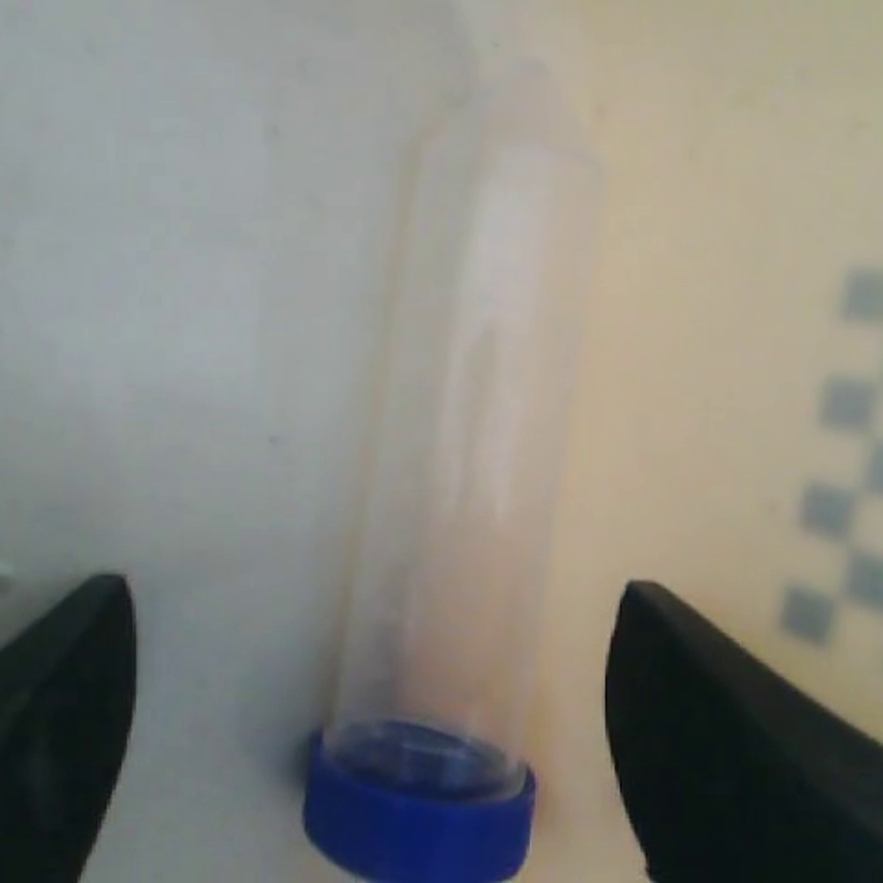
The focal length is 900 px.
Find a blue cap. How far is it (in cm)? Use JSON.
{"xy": [422, 821], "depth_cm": 11.4}
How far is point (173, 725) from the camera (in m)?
0.127
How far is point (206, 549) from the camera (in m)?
0.126
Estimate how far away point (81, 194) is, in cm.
11.2
